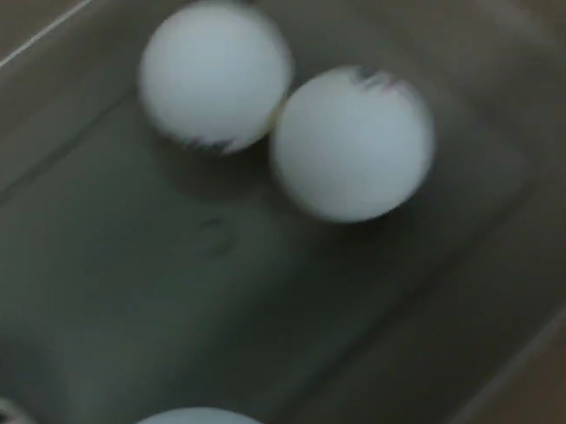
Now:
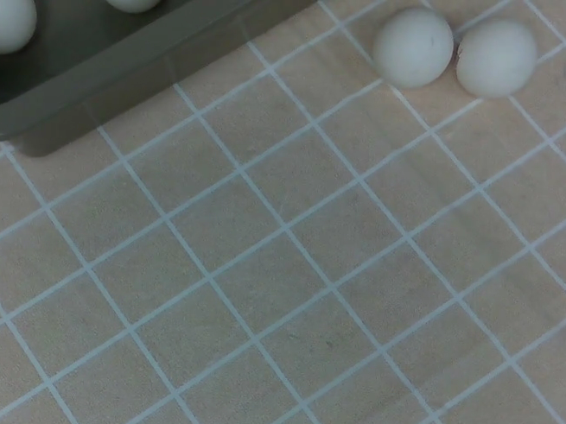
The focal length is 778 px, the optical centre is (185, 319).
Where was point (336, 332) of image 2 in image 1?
out of view
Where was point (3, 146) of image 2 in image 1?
out of view
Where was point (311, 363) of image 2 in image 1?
out of view
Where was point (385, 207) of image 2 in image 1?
out of view
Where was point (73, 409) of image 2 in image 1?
out of view
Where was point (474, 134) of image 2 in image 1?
out of view
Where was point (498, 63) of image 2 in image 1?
out of view
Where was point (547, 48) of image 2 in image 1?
out of view
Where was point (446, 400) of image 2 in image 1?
out of view
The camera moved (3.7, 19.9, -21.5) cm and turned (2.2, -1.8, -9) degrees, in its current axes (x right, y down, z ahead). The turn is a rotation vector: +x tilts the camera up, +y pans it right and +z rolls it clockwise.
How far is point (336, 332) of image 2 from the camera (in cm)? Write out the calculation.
Match in image 1: out of view, so can't triangulate
Depth ≈ 38.4 cm
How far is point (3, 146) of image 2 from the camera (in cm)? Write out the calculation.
Match in image 1: out of view, so can't triangulate
Depth ≈ 41.2 cm
